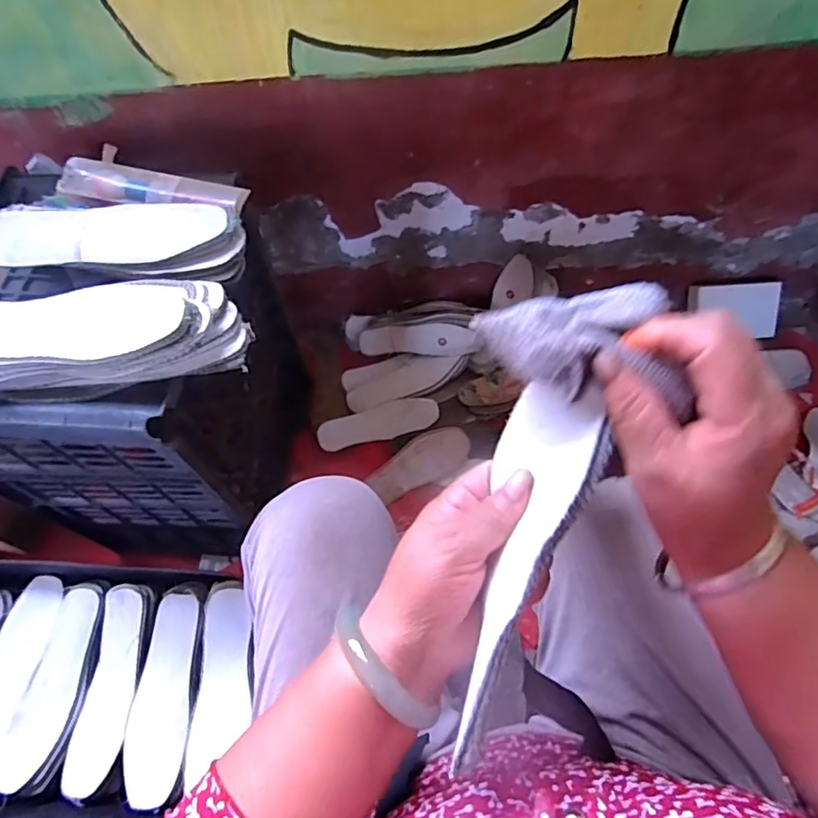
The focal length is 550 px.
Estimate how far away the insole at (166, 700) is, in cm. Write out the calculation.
Edge pixels: (177, 592), (143, 811)
True size: about 26.2 cm
Size in the image = sqrt((177 - 143)^2 + (811 - 592)^2) = 222 px
Distance = focal length * true size / size in the image = 550 * 26.2 / 222 = 64.9 cm
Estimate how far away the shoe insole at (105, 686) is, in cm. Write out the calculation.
Edge pixels: (133, 586), (78, 805)
True size: about 27.2 cm
Size in the image = sqrt((133 - 78)^2 + (805 - 586)^2) = 226 px
Distance = focal length * true size / size in the image = 550 * 27.2 / 226 = 66.2 cm
